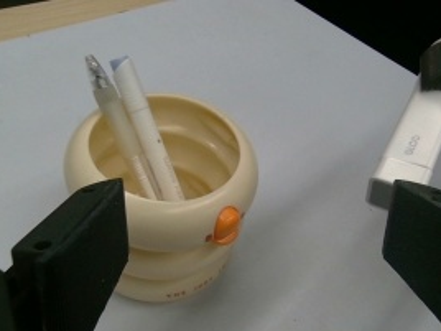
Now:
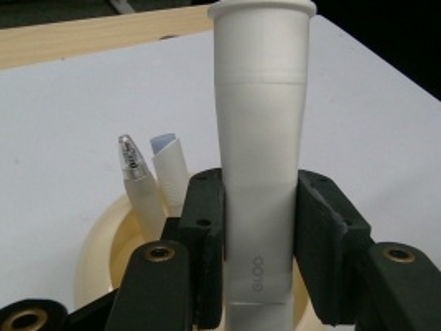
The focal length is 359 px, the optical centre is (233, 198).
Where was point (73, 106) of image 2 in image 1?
[42, 74]
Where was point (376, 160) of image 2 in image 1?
[315, 101]
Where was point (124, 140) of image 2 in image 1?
[89, 59]
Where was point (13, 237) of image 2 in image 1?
[6, 178]
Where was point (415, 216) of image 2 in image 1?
[350, 142]
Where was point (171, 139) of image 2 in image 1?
[125, 58]
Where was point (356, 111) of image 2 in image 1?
[297, 63]
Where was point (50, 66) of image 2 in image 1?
[15, 42]
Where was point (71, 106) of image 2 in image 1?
[40, 74]
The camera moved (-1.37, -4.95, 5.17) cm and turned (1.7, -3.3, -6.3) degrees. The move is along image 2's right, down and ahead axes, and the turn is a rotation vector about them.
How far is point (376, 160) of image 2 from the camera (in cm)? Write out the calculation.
Same point in image 1: (315, 101)
Lens distortion: small
With the camera's turn undone = (315, 101) rotated by (-1.7, 3.3, 6.3) degrees = (346, 122)
Shift in y = 122 - 160 = -38 px
Pixels from centre = 122 - 198 = -76 px
Depth = (focal length · move down - pixels from centre · move ahead) / shift = (359 · (-4.95) - (-76) · 5.17) / (-38) = (-1777.05 - (-392.92)) / (-38) = -1384.13 / (-38) = 36.4 cm
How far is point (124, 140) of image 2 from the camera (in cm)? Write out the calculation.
Same point in image 1: (89, 59)
Lens distortion: small
With the camera's turn undone = (89, 59) rotated by (-1.7, 3.3, 6.3) degrees = (129, 60)
Shift in y = 60 - 140 = -80 px
Pixels from centre = 60 - 198 = -138 px
Depth = (focal length · move down - pixels from centre · move ahead) / shift = (359 · (-4.95) - (-138) · 5.17) / (-80) = (-1777.05 - (-713.46)) / (-80) = -1063.59 / (-80) = 13.3 cm
